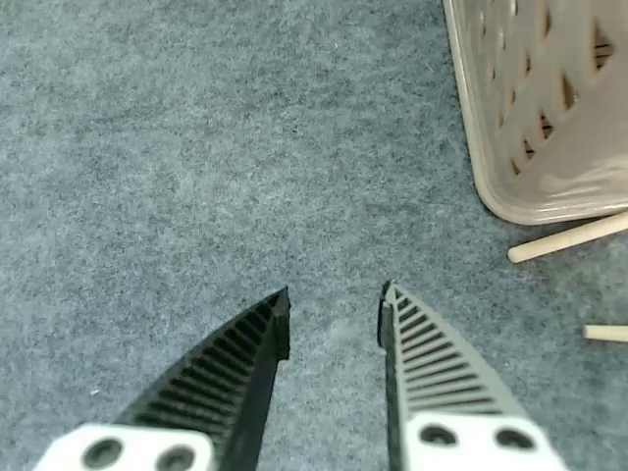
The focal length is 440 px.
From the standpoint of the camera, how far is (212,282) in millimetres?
179

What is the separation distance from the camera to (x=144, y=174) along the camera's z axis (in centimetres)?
19.4

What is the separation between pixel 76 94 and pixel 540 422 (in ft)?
0.773

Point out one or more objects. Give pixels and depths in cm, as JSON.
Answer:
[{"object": "basket", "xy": [530, 128], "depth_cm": 11.3}]

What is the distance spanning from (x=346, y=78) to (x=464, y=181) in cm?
6.4

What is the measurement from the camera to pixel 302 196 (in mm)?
179

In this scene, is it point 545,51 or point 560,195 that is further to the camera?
point 560,195

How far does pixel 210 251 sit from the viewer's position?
18.2 cm

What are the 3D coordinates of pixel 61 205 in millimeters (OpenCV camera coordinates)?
(-113, -13, 200)

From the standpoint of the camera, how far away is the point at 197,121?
0.195 m

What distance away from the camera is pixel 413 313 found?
11.0 centimetres

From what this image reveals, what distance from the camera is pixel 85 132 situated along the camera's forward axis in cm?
20.5

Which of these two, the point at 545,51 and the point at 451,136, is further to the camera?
the point at 451,136

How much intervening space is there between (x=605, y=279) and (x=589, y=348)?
25 mm

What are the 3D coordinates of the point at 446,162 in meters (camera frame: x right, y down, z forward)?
(0.052, -0.028, 0.171)

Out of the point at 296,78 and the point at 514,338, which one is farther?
the point at 296,78

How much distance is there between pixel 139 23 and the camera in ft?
0.692

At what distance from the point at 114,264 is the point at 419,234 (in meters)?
0.127
